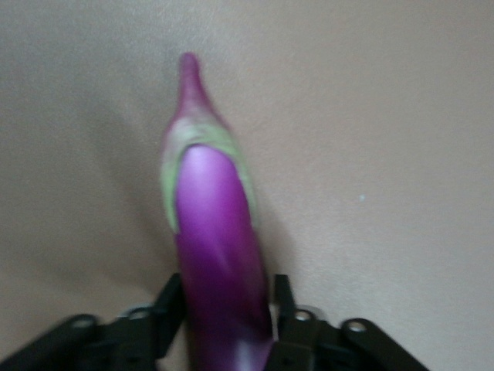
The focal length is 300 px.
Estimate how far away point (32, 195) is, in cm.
14.4
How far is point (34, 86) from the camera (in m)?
0.141
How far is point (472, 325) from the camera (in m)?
0.164
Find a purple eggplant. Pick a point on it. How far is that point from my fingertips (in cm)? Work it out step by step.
Where the fingertips would meet: at (230, 302), depth ≈ 16.4 cm
Purple eggplant: at (208, 195), depth ≈ 11.8 cm
Ahead = object depth - fingertip depth = 11.8 - 16.4 = -4.6 cm
Right of the fingertips ≈ -0.6 cm
Down from the fingertips ≈ -6.0 cm
Distance = √(ahead² + right² + down²) = √((-4.6)² + (-0.6)² + (-6.0)²) = 7.6 cm
